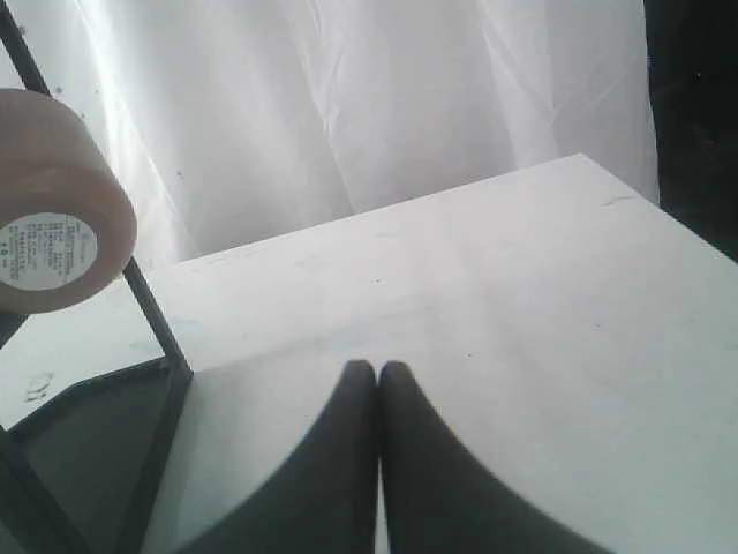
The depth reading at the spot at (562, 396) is 371 millimetres.
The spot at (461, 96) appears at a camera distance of 729 millimetres.
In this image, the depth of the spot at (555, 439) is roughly 341 millimetres.
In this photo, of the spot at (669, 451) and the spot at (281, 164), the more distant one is the spot at (281, 164).
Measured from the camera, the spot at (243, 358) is 514 millimetres away.
